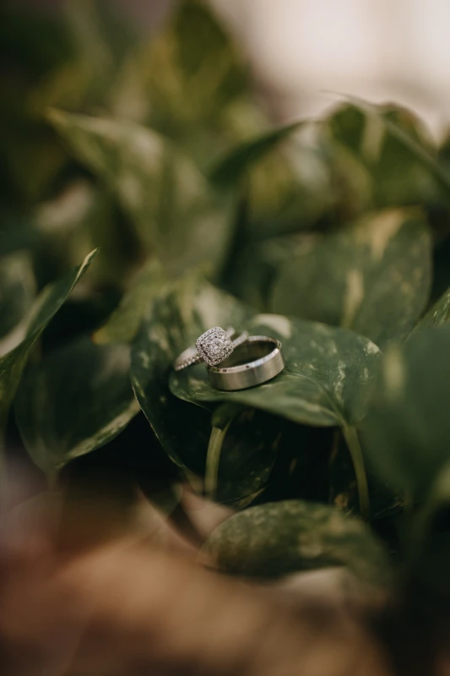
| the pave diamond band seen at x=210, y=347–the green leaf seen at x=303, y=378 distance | 4 centimeters. |
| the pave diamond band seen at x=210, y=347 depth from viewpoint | 23 centimeters. |
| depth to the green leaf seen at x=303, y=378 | 20 centimeters. |
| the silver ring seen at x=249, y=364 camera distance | 22 centimeters. |
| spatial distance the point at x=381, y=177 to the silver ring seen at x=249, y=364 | 10 centimeters. |
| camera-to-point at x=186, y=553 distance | 23 centimeters. |
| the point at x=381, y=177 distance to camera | 28 centimeters. |
